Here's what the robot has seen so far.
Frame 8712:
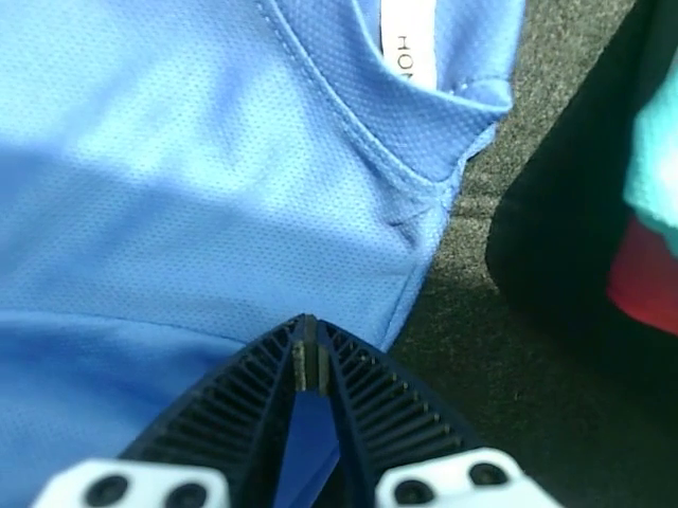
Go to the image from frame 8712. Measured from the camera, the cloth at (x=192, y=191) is twelve centimetres away.
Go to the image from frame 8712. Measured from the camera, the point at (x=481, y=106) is eleven centimetres away.
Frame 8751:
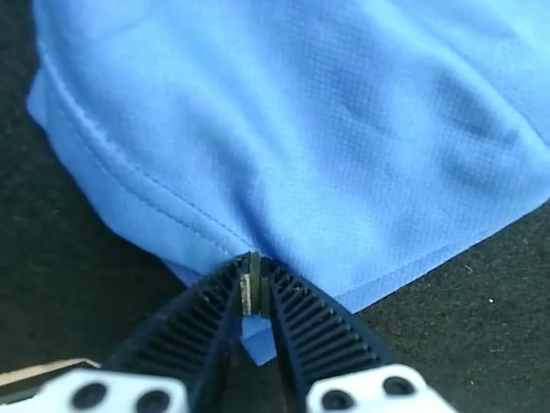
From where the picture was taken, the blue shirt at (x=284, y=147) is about twelve centimetres away.
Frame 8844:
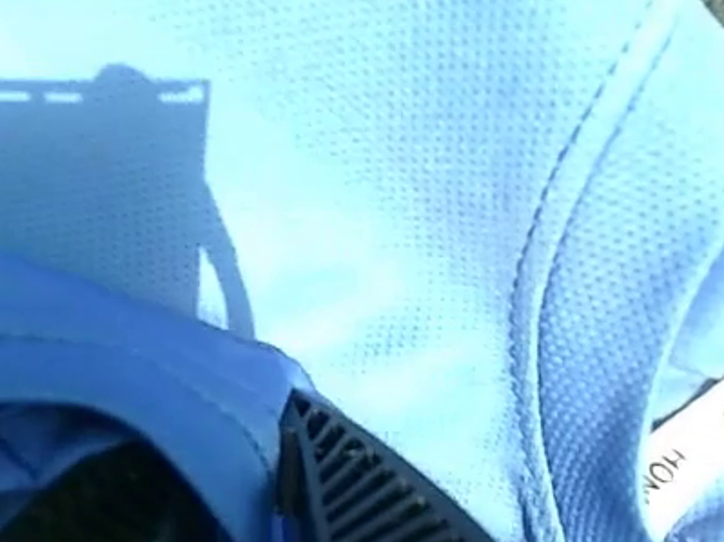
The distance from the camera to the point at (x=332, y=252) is thirteen centimetres.
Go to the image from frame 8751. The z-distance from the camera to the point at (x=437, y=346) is fourteen centimetres.
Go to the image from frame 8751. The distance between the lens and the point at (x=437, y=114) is twelve centimetres.
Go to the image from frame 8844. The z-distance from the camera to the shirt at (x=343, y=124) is thirteen centimetres.
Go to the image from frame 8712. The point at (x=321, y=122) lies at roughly twelve centimetres from the camera.
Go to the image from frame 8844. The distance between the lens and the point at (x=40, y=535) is nine centimetres.
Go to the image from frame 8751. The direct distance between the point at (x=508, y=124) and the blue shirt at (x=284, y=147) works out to seven centimetres.
